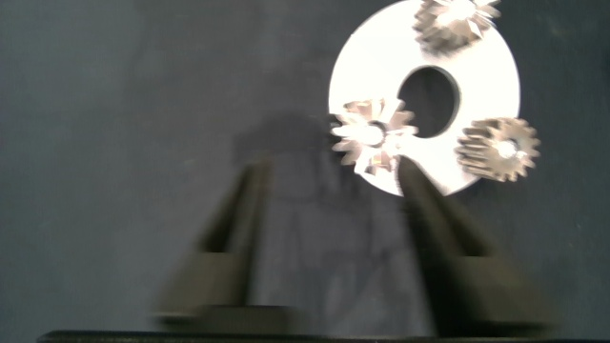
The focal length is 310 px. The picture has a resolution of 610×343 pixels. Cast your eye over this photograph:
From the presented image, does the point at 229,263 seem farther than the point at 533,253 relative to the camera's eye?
No

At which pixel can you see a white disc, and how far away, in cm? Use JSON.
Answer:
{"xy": [491, 90], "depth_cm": 22.1}

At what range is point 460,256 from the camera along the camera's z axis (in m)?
0.077

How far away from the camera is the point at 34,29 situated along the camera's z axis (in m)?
0.191

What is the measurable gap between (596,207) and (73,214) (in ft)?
1.302

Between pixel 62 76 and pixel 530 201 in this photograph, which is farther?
pixel 530 201

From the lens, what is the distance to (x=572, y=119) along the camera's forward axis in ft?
0.788

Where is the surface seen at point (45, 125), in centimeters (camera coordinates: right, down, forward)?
(-16.8, -3.0, 19.8)

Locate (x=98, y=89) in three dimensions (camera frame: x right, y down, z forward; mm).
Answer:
(-134, -53, 199)

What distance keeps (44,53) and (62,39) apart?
14mm

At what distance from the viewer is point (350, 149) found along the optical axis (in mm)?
194

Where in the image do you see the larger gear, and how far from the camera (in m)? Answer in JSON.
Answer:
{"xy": [372, 136], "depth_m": 0.193}

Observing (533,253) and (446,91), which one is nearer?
(446,91)

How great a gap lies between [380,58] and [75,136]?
0.686 ft

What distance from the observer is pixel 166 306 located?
0.066 m

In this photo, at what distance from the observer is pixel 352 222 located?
0.231 meters

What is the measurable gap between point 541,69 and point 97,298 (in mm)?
367

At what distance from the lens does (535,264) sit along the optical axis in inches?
9.91

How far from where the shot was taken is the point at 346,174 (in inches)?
8.88
